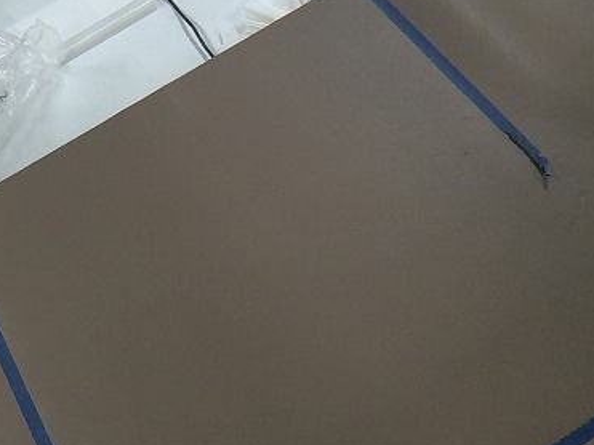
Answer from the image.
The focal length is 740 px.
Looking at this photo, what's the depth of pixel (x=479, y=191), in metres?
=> Roughly 0.549 m.
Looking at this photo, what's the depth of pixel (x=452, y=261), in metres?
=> Roughly 0.525 m.
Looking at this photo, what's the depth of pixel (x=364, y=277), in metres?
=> Roughly 0.526 m.
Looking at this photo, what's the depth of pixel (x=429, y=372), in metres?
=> Roughly 0.490 m.
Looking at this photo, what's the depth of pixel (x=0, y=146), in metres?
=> Roughly 0.723 m.
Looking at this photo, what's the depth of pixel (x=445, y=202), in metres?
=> Roughly 0.548 m.
